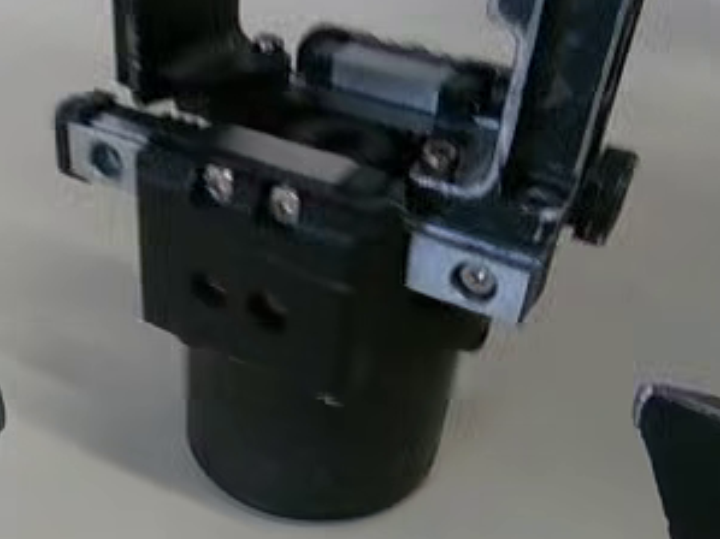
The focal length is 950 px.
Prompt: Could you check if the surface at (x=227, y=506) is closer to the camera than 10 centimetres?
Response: no

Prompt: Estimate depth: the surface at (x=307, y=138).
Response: 14.0 centimetres

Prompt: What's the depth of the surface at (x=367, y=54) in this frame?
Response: 15.5 centimetres

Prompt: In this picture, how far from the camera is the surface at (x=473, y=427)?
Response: 18.3 centimetres

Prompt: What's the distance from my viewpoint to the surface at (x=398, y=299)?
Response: 13.0 centimetres

